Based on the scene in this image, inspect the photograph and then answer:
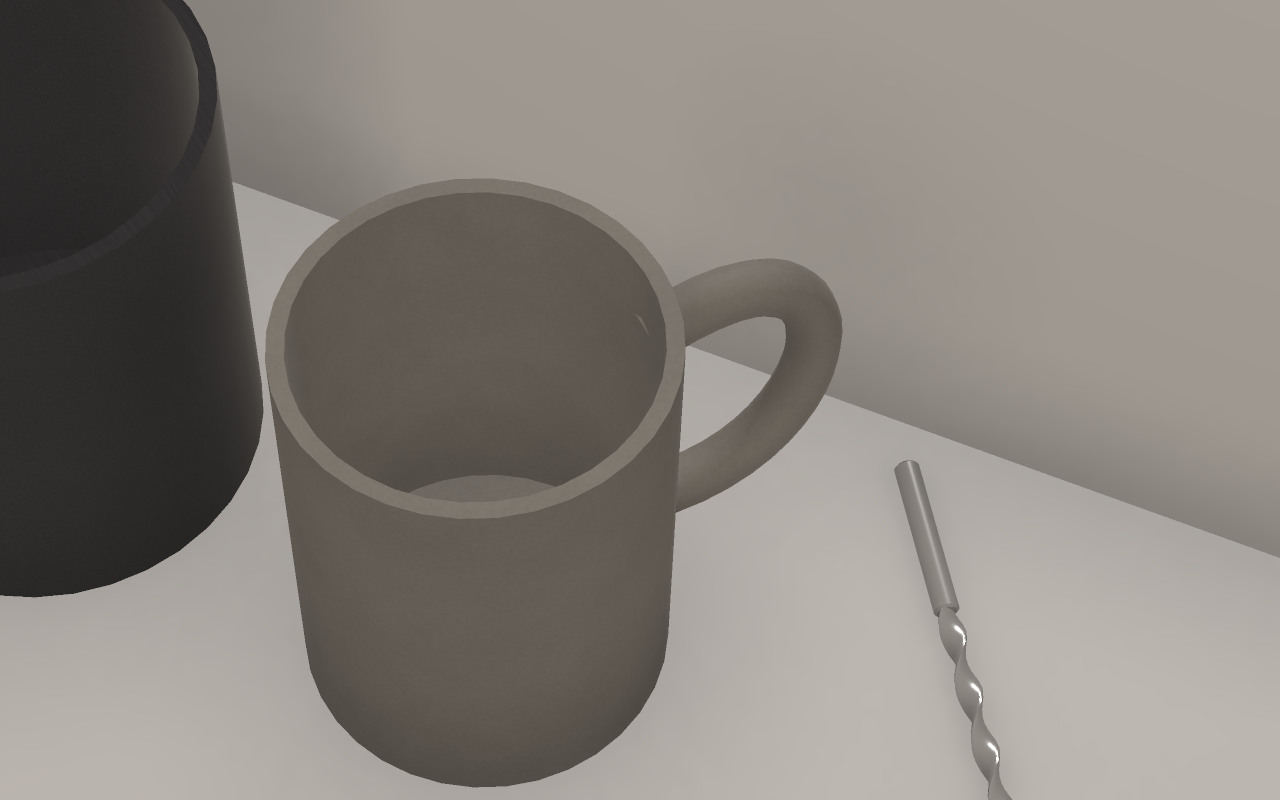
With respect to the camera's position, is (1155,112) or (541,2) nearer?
(1155,112)

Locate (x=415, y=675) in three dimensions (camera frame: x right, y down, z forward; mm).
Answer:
(-38, 46, 485)

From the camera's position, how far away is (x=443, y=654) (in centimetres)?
47.7

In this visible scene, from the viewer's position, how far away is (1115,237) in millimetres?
494

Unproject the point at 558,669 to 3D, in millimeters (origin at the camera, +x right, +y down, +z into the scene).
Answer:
(-14, 45, 486)

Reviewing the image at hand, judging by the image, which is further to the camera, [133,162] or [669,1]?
[133,162]

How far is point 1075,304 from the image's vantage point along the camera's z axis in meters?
0.513

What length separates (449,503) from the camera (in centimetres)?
44.3

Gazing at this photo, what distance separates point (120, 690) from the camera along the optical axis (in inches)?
20.65

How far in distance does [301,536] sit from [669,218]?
0.345 ft

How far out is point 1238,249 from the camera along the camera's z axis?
0.484 m

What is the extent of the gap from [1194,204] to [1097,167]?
0.017 meters

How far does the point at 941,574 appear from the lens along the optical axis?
537mm

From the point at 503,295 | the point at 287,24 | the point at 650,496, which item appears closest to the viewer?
the point at 650,496

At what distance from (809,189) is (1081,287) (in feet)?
0.169

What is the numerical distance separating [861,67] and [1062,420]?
0.090m

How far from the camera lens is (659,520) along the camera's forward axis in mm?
478
